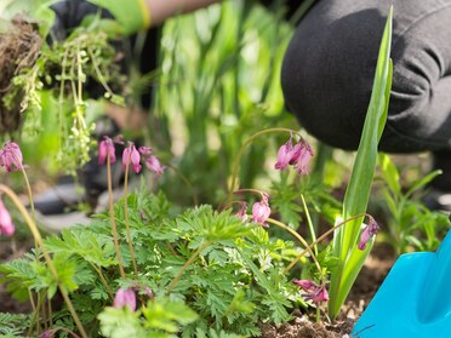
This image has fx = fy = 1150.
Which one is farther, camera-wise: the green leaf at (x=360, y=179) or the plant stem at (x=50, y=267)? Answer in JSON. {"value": "green leaf"}
